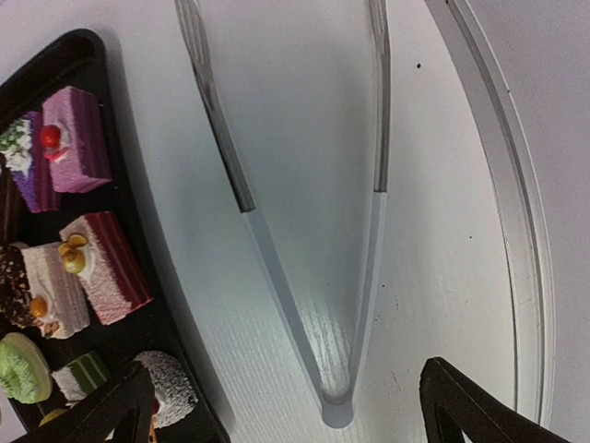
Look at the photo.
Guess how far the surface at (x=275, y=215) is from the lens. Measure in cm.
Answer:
Approximately 18.5 centimetres.
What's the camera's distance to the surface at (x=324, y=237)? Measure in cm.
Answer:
Roughly 18.3 centimetres from the viewpoint.
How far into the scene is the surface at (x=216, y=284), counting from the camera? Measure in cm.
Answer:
It's 19.2 centimetres away.
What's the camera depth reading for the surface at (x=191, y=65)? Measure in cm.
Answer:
Close to 18.4 centimetres.
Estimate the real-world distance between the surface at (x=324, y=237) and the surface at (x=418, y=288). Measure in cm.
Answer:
Roughly 6.6 centimetres in a straight line.
